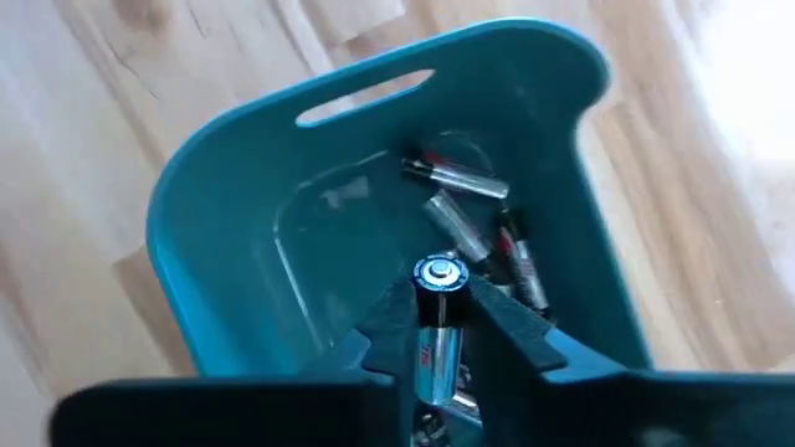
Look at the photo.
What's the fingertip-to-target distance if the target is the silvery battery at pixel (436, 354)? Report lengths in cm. Distance is 1.6 centimeters.
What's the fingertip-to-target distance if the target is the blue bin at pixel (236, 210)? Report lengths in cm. Distance is 9.0 centimeters.
